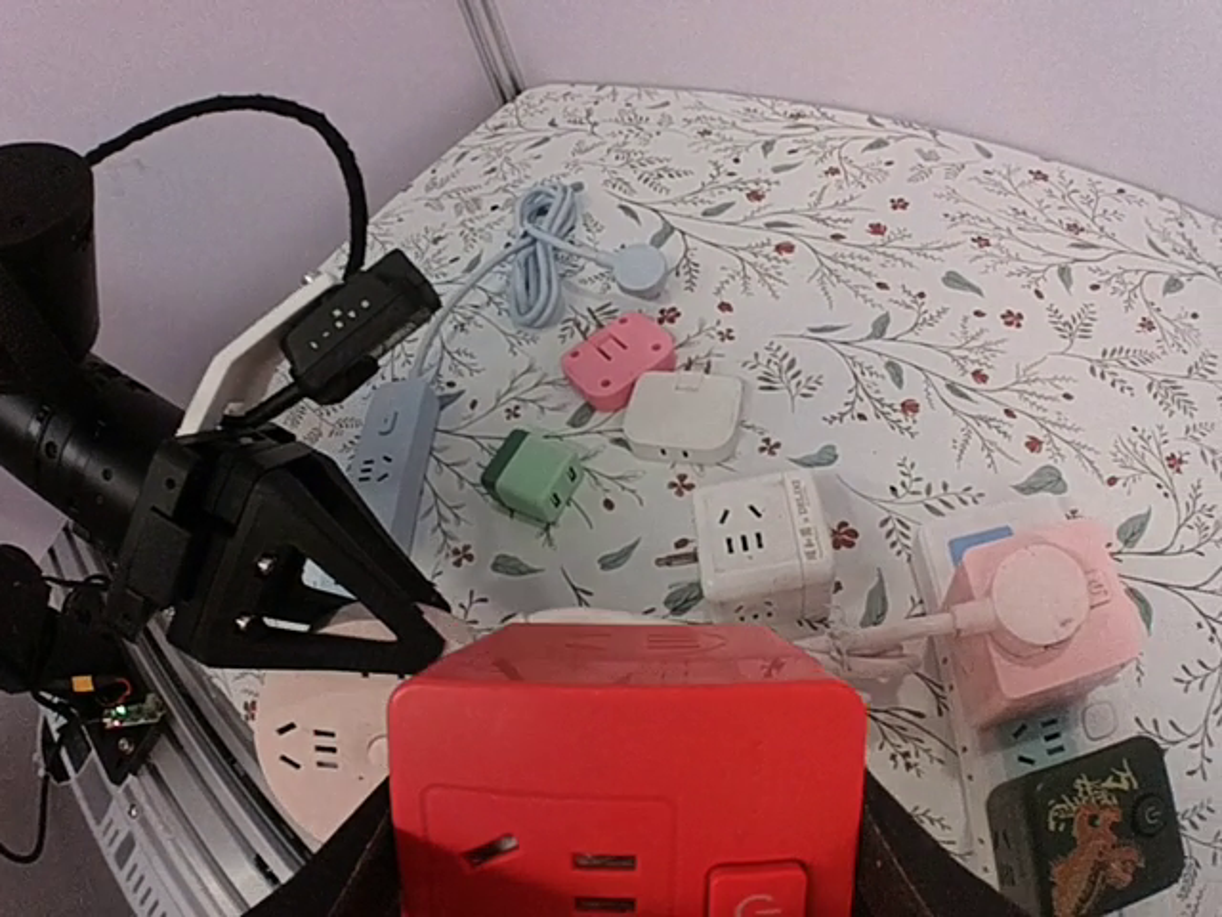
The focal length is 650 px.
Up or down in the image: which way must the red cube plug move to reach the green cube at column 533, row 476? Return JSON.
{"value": "up"}
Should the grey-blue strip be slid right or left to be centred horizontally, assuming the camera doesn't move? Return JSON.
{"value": "right"}
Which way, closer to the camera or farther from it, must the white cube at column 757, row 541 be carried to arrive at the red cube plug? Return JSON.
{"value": "closer"}
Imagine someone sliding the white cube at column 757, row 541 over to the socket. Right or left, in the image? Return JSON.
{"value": "left"}
